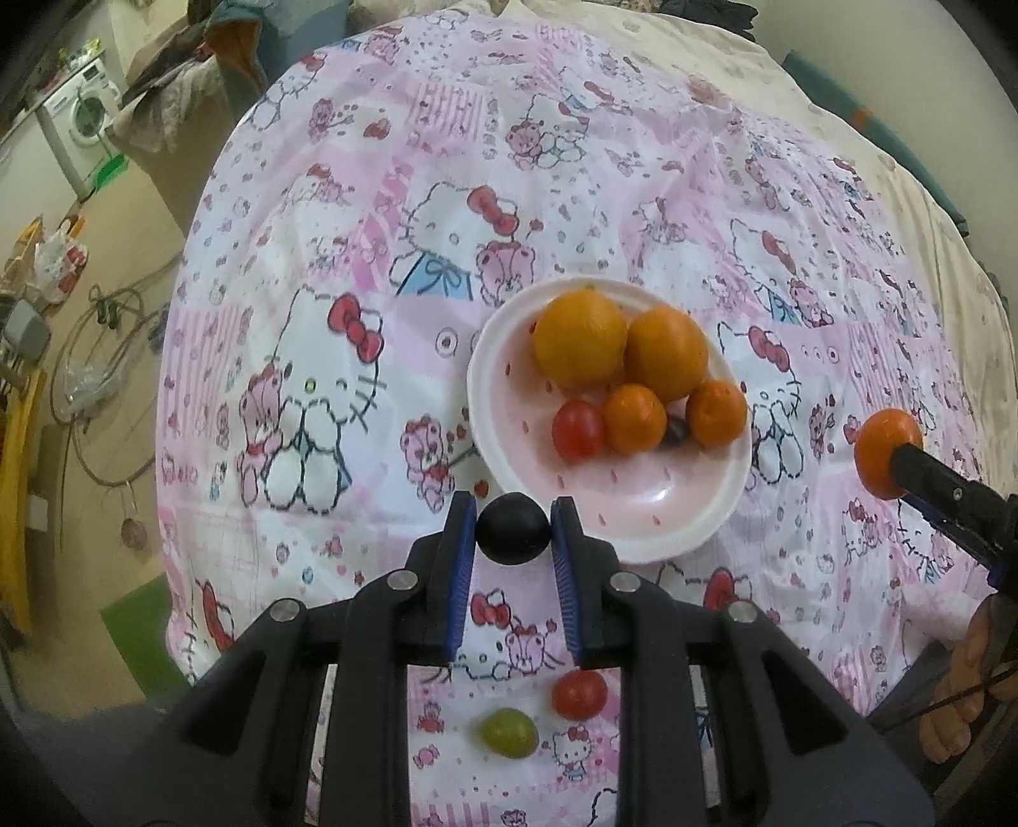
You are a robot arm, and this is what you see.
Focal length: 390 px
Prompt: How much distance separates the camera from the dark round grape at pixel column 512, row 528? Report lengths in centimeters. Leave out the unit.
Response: 11.2

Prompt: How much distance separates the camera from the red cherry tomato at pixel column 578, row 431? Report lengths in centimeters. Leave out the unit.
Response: 22.1

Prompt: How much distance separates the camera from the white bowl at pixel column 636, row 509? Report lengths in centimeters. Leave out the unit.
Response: 22.8

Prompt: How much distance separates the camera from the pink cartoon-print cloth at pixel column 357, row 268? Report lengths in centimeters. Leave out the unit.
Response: 23.8

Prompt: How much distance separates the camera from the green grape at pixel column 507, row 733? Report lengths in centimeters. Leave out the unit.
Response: 14.8

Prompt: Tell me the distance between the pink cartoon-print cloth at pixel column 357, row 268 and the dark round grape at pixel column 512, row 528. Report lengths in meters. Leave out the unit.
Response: 0.208

